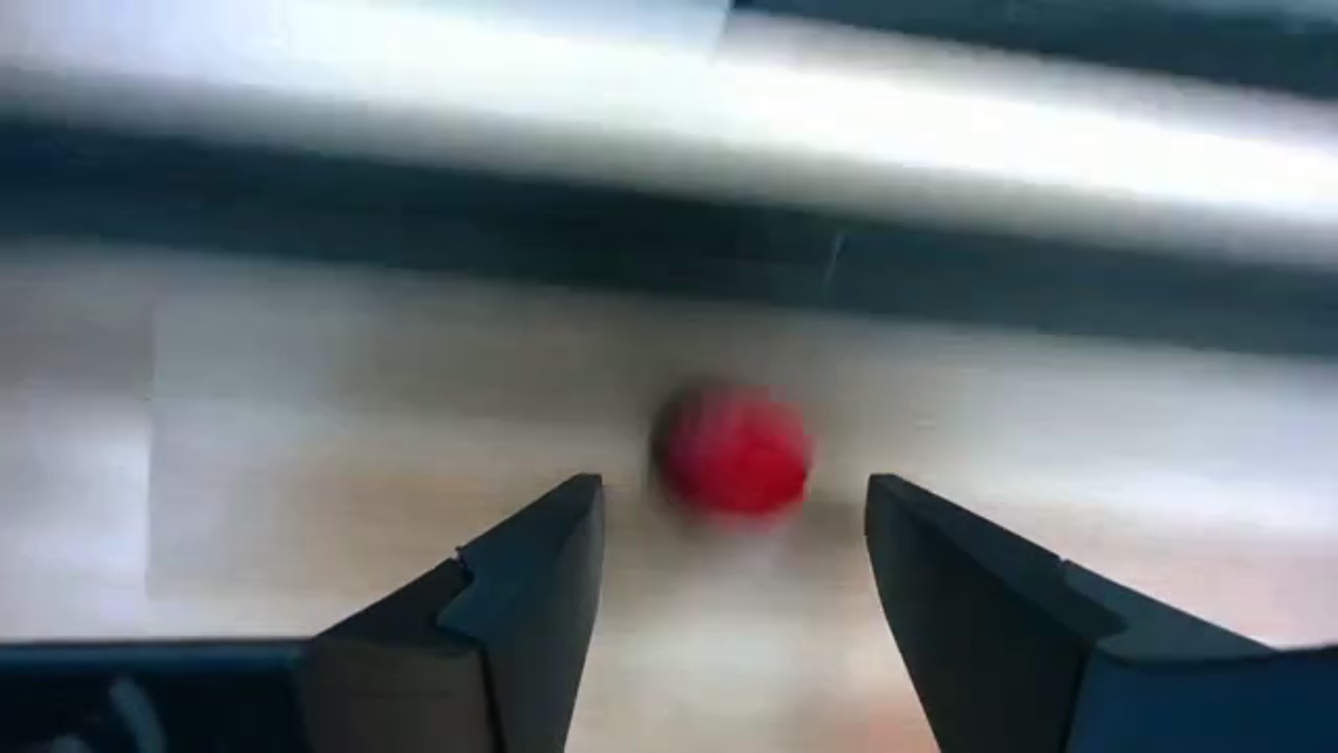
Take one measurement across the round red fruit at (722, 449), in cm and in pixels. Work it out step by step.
Physical size ≈ 2.6 cm
Endpoints: (653, 436), (809, 467)
Apparent size = √((809 − 653)² + (467 − 436)²) = 159 px
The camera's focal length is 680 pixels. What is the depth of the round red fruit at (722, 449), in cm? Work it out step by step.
Distance = focal length × physical size / apparent size = 680 × 2.6 / 159 = 11.1 cm
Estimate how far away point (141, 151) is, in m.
0.10
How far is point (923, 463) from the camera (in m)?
0.12
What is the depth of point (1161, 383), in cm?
12.0
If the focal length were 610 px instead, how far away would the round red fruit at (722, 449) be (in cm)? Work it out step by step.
Distance = focal length × physical size / apparent size = 610 × 2.6 / 159 = 10.0 cm
